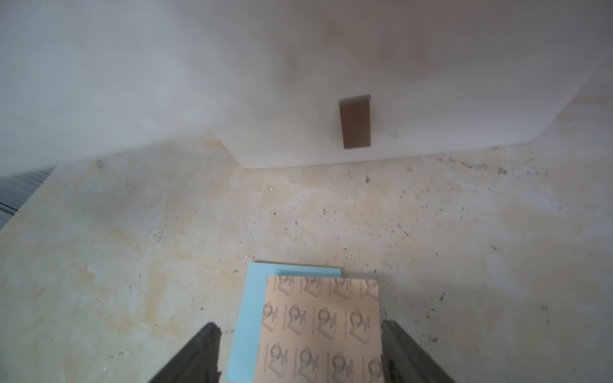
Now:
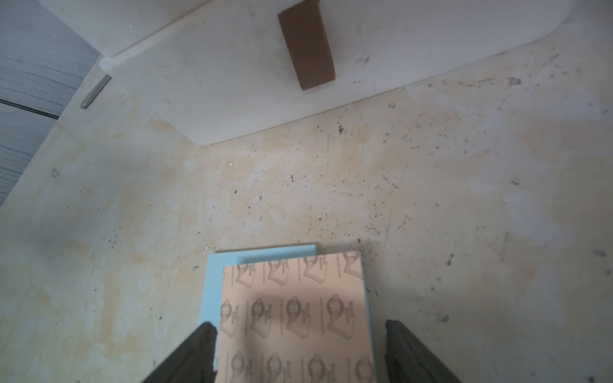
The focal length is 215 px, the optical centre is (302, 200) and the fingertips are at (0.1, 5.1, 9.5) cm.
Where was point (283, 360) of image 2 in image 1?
[313, 353]
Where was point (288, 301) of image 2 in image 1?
[319, 309]
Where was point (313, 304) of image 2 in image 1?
[339, 314]
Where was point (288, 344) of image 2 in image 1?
[317, 342]
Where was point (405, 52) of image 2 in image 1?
[424, 136]
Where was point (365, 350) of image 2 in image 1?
[376, 353]
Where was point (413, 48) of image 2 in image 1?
[430, 135]
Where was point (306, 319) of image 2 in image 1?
[333, 325]
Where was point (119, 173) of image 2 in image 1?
[166, 176]
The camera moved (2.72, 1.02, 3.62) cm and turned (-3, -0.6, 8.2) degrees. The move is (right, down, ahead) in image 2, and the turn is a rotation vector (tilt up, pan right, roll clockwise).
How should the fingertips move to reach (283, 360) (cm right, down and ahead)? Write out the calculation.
In image 1: (313, 353)
Lens distortion: small
With the camera's turn undone = (313, 353) rotated by (3, 0.6, -8.2) degrees = (335, 334)
Parallax in x = 335 - 283 = 52 px
Pixels from centre = 335 - 302 = 33 px
Depth = (focal length * move right - pixels from centre * move ahead) / parallax = (215 * 2.72 - 33 * 3.62) / 52 = (584.8 - 119.46) / 52 = 465.34 / 52 = 8.9 cm
Right of the camera ≈ -0.8 cm
Down from the camera ≈ 6.2 cm
Offset = (right, down, depth) - fingertips = (-0.8, 6.2, 8.9) - (0.1, 5.1, 9.5) = (-0.9, 1.1, -0.6) cm
Would closing now pinch that exact spot? yes
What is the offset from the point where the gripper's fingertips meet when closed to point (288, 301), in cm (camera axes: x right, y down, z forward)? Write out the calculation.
In image 1: (319, 309)
Lens distortion: small
With the camera's turn undone = (319, 309) rotated by (3, 0.6, -8.2) degrees = (335, 292)
Parallax in x = 335 - 288 = 47 px
Pixels from centre = 335 - 302 = 33 px
Depth = (focal length * move right - pixels from centre * move ahead) / parallax = (215 * 2.72 - 33 * 3.62) / 47 = (584.8 - 119.46) / 47 = 465.34 / 47 = 9.9 cm
Right of the camera ≈ -0.7 cm
Down from the camera ≈ 4.3 cm
Offset = (right, down, depth) - fingertips = (-0.7, 4.3, 9.9) - (0.1, 5.1, 9.5) = (-0.8, -0.8, 0.4) cm
Would closing now pinch that exact spot? maybe
